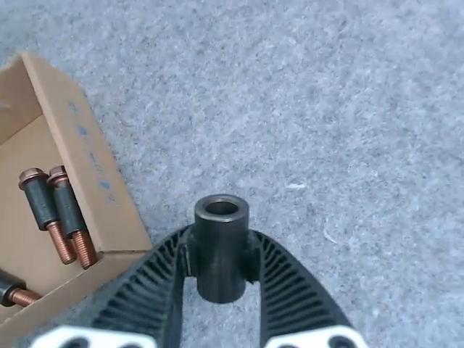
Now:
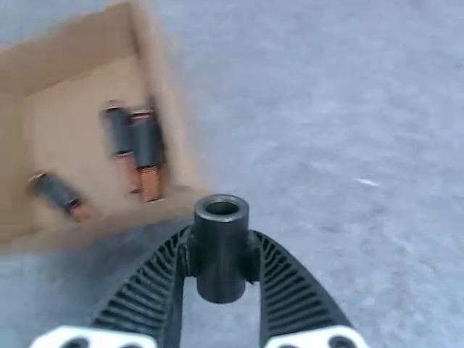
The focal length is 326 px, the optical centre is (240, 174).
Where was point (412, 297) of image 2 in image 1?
[365, 294]
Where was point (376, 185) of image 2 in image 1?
[304, 187]
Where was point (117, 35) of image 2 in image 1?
[12, 104]
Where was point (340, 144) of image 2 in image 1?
[262, 156]
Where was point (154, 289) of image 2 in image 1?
on the gripper
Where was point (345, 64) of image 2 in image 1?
[247, 72]
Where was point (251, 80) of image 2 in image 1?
[161, 112]
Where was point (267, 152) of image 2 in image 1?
[194, 183]
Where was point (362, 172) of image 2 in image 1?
[289, 178]
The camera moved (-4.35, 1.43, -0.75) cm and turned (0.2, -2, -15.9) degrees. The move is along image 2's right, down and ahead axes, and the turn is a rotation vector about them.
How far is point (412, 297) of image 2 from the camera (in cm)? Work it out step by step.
In image 1: (365, 294)
Lens distortion: small
With the camera's turn undone = (365, 294) rotated by (-0.2, 2, 15.9) degrees = (340, 328)
Parallax in x = 340 - 412 = -72 px
Pixels from centre = 340 - 240 = 100 px
Depth = (focal length * move right - pixels from centre * move ahead) / parallax = (326 * (-4.35) - 100 * (-0.75)) / (-72) = (-1418.1 - (-75)) / (-72) = -1343.1 / (-72) = 18.7 cm
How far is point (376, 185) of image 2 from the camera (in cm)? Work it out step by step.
In image 1: (304, 187)
Lens distortion: small
With the camera's turn undone = (304, 187) rotated by (-0.2, 2, 15.9) degrees = (310, 207)
Parallax in x = 310 - 376 = -66 px
Pixels from centre = 310 - 240 = 70 px
Depth = (focal length * move right - pixels from centre * move ahead) / parallax = (326 * (-4.35) - 70 * (-0.75)) / (-66) = (-1418.1 - (-52.5)) / (-66) = -1365.6 / (-66) = 20.7 cm
